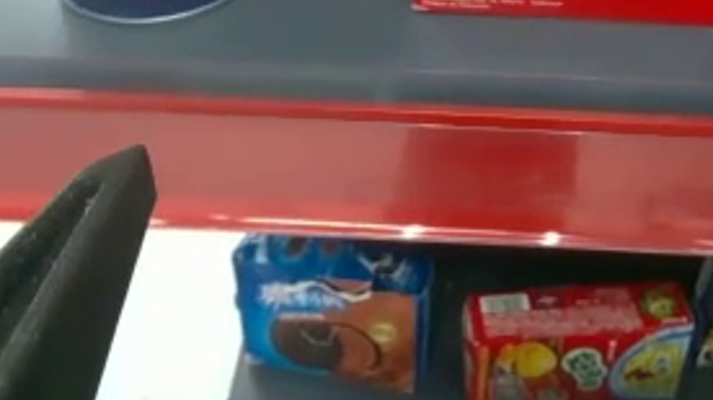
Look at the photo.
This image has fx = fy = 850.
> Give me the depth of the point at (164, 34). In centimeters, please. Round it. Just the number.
26
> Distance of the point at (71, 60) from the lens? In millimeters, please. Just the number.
259
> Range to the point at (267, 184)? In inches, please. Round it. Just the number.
10
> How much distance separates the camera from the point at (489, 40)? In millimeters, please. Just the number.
254
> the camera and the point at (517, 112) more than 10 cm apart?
Yes
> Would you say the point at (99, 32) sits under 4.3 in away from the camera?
No
